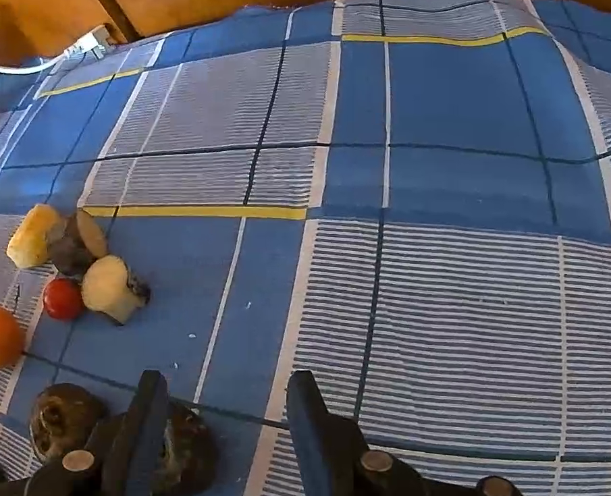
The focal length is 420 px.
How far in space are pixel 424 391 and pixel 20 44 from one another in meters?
0.574

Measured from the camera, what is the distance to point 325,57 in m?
0.283

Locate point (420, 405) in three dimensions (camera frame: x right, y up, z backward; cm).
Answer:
(5.2, -6.6, -16.5)

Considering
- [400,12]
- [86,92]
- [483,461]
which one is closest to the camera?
[483,461]

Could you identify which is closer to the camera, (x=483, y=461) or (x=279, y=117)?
(x=483, y=461)

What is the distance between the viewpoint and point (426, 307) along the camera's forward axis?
0.186m

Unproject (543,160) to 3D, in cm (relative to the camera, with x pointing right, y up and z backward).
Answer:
(13.8, 5.0, -20.7)

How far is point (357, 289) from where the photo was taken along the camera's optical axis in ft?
0.646

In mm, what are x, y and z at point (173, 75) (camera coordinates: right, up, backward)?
(-107, 150, -320)

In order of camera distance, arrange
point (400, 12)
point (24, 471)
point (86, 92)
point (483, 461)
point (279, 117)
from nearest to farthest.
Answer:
point (483, 461)
point (24, 471)
point (279, 117)
point (400, 12)
point (86, 92)

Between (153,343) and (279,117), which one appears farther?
(279,117)

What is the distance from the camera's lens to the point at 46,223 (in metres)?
0.244

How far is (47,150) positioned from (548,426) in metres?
0.413

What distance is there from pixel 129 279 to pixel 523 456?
210mm

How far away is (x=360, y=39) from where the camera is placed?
28.5 cm

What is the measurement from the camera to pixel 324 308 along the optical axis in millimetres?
196

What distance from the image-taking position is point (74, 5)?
35.4 cm

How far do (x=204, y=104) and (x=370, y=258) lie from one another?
0.176 meters

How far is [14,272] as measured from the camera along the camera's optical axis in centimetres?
25.4

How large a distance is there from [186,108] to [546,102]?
0.836ft

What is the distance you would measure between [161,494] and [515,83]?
30.8 centimetres

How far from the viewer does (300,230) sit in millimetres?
220

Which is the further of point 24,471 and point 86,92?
point 86,92
